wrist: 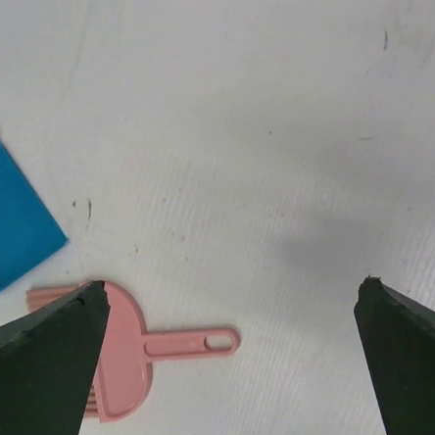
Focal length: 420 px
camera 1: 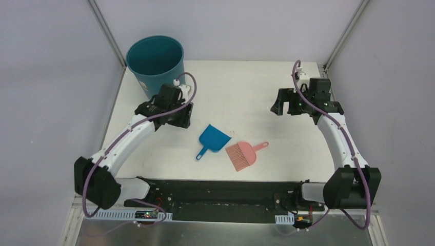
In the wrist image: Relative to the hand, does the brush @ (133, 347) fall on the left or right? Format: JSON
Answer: {"value": "left"}
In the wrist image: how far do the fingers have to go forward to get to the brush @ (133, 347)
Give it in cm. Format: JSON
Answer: {"value_cm": 6.9}
